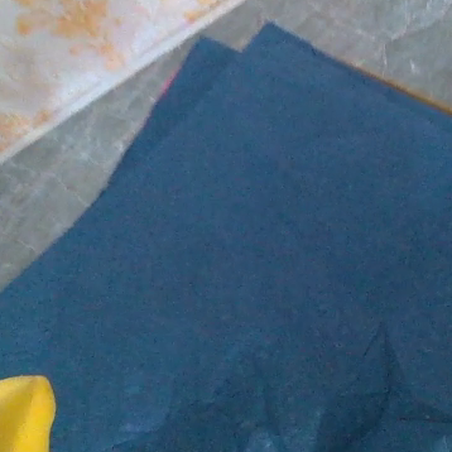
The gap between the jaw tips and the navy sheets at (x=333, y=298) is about 5 cm.
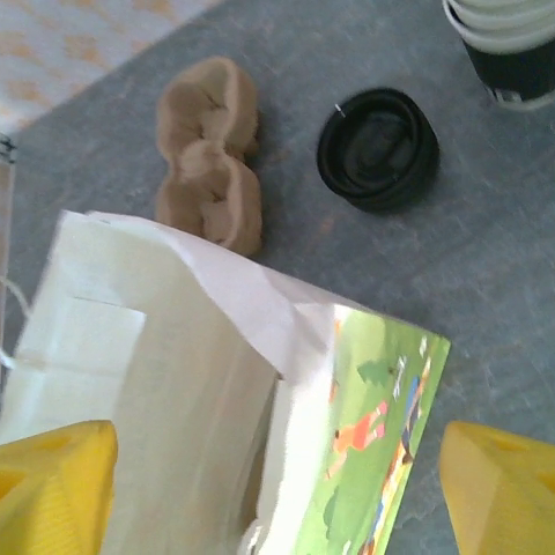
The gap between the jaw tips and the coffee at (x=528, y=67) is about 32 cm.
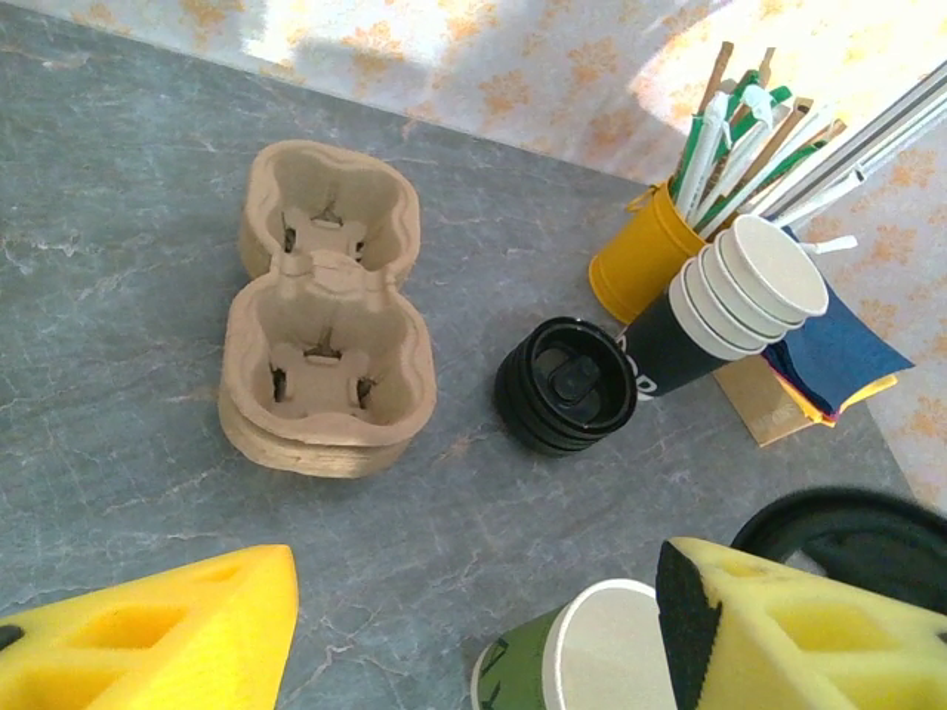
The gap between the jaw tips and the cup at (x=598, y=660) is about 22 cm.
